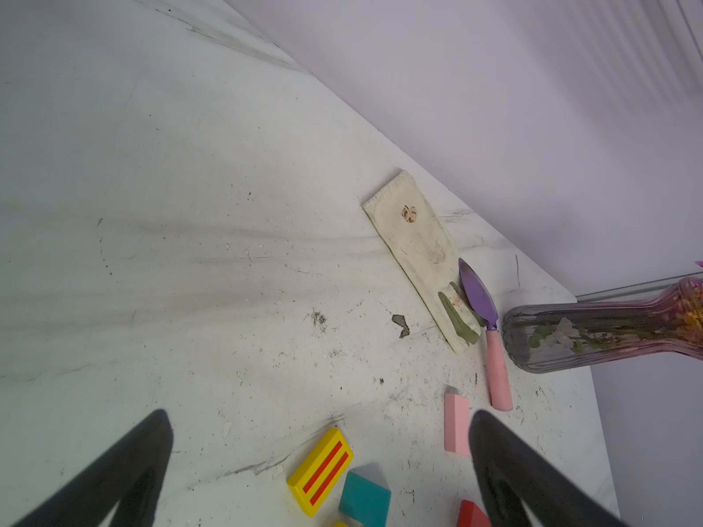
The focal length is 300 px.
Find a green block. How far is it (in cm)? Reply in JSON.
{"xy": [364, 500], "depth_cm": 26.4}
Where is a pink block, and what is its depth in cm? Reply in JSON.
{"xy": [458, 418], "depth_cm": 35.8}
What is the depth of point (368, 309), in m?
0.350
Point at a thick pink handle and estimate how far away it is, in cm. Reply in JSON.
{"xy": [496, 366], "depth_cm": 41.9}
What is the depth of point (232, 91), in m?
0.335
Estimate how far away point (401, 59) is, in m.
0.401
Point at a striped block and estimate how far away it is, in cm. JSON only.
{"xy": [312, 481], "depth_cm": 24.3}
